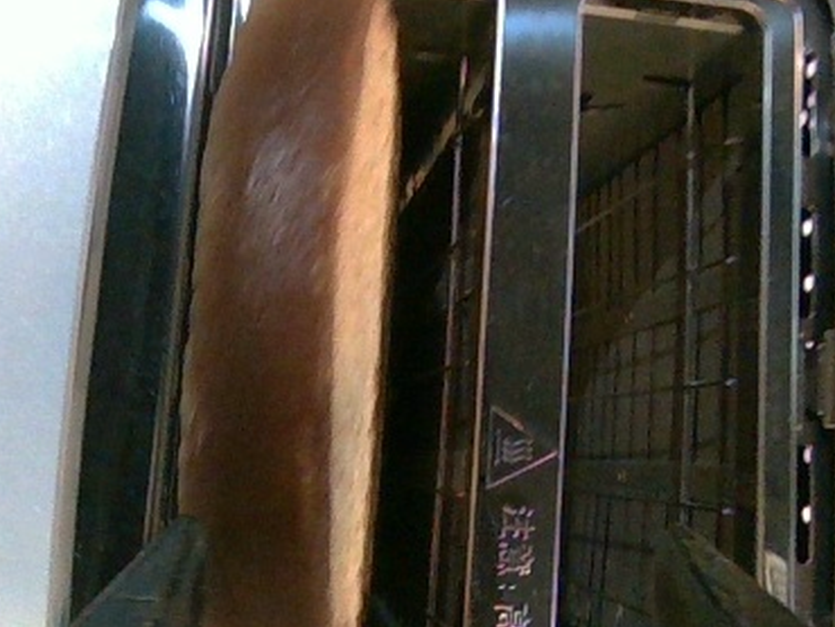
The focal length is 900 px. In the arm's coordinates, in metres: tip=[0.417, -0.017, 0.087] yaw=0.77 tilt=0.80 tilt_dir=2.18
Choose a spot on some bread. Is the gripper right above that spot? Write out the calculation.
Bread: pixel (289, 330)
Going straight down, the gripper lands at: (389, 558)
Error right in the image ≈ -0.016 m
Error up in the image ≈ 0.027 m
Image right, in the arm's axes = (cos(yaw), sin(yaw)) = (cos(0.77), sin(0.77)) = (0.718, 0.696)
Image up, in the arm's axes = (-sin(yaw), cos(yaw)) = (-0.696, 0.718)
Move = error right × image right + error up × image up = -0.016 × (0.718, 0.696) + 0.027 × (-0.696, 0.718) = (-0.030, 0.008) m
Goal = tip + move = (0.417, -0.017) + (-0.030, 0.008) = (0.387, -0.009) m
Distance to move = √((-0.030)² + 0.008²) = 0.031 m
Lined up (within 0.02 m)? 0.031 ≥ 0.02, so no
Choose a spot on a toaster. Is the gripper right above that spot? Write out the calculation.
Toaster: pixel (531, 477)
Going straight down, the gripper lands at: (389, 558)
Error right in the image ≈ 0.030 m
Error up in the image ≈ 0.015 m
Image right, in the arm's axes = (cos(yaw), sin(yaw)) = (cos(0.77), sin(0.77)) = (0.718, 0.696)
Image up, in the arm's axes = (-sin(yaw), cos(yaw)) = (-0.696, 0.718)
Move = error right × image right + error up × image up = 0.030 × (0.718, 0.696) + 0.015 × (-0.696, 0.718) = (0.011, 0.032) m
Goal = tip + move = (0.417, -0.017) + (0.011, 0.032) = (0.428, 0.015) m
Distance to move = √(0.011² + 0.032²) = 0.034 m
Lined up (within 0.02 m)? 0.034 ≥ 0.02, so no
